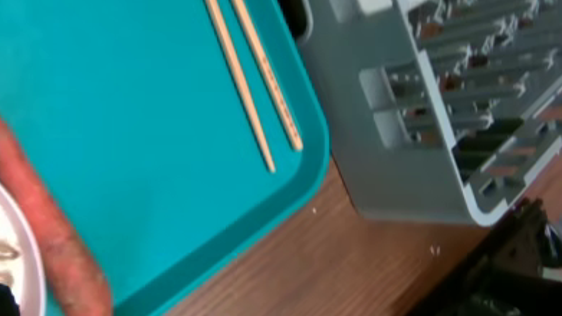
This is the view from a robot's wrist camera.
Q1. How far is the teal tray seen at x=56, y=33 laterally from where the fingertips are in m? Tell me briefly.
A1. Close to 0.105 metres to the left.

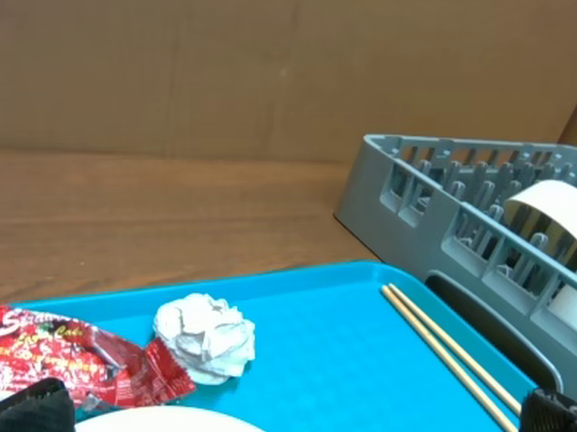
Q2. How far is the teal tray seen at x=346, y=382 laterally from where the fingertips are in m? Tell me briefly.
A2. Close to 0.036 metres to the right.

